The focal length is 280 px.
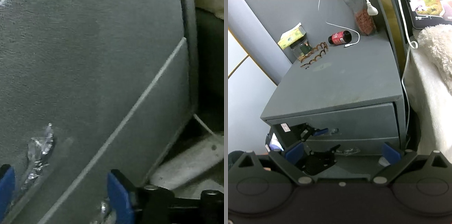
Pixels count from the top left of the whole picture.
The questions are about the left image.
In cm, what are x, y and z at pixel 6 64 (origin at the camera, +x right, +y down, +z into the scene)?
(-6.2, -2.8, 15.2)

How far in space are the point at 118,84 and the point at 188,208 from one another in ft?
0.589

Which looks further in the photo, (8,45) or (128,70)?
(128,70)

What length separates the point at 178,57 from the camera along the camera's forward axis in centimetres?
33.3

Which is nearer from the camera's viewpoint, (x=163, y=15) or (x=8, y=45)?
(x=8, y=45)

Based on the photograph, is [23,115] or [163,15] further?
[163,15]

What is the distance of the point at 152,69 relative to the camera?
11.91 inches

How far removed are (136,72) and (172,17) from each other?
79mm

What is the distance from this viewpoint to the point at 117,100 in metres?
0.272

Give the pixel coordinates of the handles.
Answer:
(40, 154)

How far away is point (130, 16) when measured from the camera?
0.227 metres

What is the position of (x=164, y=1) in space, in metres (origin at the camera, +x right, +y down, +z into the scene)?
(0.056, -0.111, 0.259)

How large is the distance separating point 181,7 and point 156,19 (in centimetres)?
5.7

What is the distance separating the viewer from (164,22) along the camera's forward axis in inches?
10.90

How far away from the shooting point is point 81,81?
21.5 centimetres

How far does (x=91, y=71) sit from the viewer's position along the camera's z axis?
219 millimetres

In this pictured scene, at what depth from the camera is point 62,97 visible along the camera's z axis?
0.206m

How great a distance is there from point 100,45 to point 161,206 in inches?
5.90
